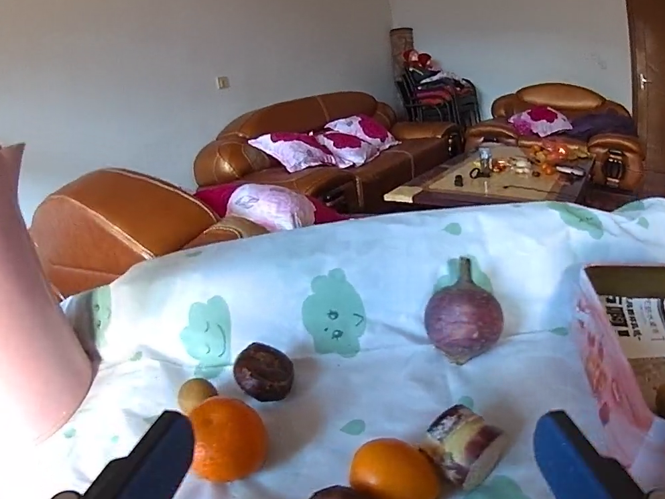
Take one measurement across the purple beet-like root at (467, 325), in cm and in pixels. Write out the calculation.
Real size ≈ 4.9 cm
Edge pixels: (441, 288), (485, 352)
Size in the image = √((485 − 441)² + (352 − 288)²) = 78 px
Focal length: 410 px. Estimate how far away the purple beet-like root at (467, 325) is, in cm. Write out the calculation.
Depth = focal length × real size / size in the image = 410 × 4.9 / 78 = 25.8 cm
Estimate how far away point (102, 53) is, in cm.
166.7
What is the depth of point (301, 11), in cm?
284.4
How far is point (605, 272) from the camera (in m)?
0.250
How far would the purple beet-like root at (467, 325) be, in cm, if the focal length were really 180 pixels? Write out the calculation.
Depth = focal length × real size / size in the image = 180 × 4.9 / 78 = 11.3 cm
